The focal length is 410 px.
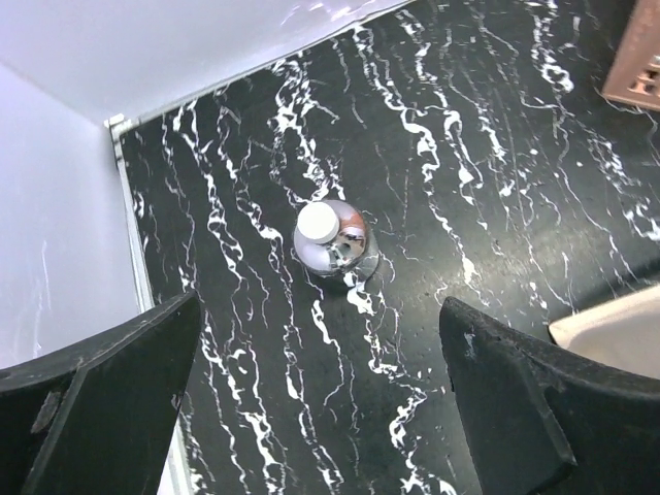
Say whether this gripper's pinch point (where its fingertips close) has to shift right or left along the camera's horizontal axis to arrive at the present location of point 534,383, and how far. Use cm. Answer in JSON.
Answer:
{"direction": "right", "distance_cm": 4.4}

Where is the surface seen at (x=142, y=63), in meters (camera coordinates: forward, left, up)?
(0.527, 0.236, 0.246)

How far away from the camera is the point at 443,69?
1.647ft

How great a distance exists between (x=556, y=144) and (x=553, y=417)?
0.465 meters

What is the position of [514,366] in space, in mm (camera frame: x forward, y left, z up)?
(88, -42, -26)

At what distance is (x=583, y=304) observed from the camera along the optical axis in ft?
1.368

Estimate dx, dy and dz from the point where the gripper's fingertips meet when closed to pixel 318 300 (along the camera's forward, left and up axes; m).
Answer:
(0.330, 0.003, -0.041)

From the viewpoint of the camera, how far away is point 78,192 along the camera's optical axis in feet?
1.701

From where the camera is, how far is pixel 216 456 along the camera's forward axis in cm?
47.0

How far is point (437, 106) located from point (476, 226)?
0.157m

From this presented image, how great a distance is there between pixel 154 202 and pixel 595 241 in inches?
21.38

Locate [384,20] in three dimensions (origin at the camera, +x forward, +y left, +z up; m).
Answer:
(0.535, -0.082, 0.307)

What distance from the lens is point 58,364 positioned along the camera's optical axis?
80 millimetres

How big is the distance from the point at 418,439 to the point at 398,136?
0.349m

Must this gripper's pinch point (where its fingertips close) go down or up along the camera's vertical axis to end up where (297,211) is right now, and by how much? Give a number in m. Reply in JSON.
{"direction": "up", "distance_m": 0.067}

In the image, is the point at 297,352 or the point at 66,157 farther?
the point at 66,157

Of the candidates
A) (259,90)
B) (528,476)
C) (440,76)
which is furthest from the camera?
(259,90)

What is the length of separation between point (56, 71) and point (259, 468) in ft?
1.778

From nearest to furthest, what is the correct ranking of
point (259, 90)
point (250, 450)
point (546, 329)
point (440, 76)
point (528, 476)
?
point (528, 476) → point (546, 329) → point (250, 450) → point (440, 76) → point (259, 90)

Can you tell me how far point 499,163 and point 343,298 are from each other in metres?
0.238

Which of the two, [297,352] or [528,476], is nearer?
[528,476]

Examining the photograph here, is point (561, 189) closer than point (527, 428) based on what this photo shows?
No

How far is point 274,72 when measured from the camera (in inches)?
21.90

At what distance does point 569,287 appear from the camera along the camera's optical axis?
1.387 ft

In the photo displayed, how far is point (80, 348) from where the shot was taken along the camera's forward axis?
92 millimetres

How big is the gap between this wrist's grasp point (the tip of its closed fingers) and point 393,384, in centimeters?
33.0

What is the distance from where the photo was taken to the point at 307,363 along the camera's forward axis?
468 millimetres
